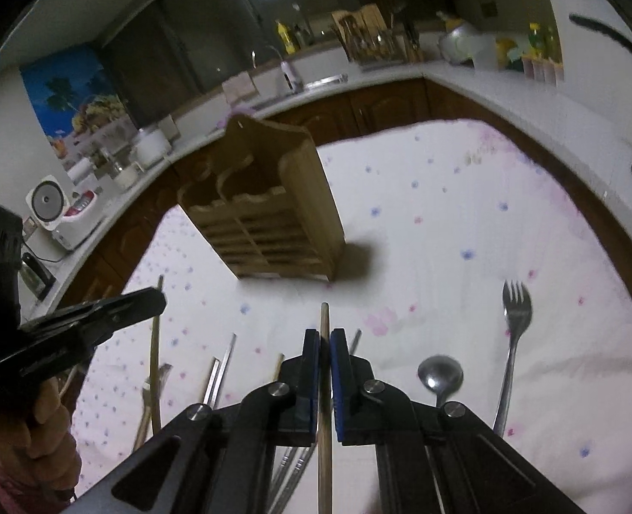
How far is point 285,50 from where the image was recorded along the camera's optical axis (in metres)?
1.31

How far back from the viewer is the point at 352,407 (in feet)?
0.23

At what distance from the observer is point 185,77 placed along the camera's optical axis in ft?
5.04

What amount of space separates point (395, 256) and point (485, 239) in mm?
103

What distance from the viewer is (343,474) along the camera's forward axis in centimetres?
14.1

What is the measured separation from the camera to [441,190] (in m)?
0.32

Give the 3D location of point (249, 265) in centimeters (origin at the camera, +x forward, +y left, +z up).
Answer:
(31.2, 8.0, -1.0)

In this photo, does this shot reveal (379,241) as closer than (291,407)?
No

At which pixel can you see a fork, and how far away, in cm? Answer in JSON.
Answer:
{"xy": [515, 313], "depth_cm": 17.3}

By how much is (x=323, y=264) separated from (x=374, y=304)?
0.07 metres

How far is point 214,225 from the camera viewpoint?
10.70 inches

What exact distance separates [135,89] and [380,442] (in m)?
2.64

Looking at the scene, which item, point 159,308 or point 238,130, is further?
point 238,130

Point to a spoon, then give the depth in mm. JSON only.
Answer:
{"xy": [440, 375], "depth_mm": 170}

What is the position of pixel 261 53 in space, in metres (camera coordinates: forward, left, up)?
(1.389, 0.380, 1.392)

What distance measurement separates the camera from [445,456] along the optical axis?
5.0cm

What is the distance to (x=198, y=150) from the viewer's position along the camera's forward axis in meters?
1.27

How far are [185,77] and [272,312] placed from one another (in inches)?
85.79

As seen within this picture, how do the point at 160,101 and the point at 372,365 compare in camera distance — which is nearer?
the point at 372,365
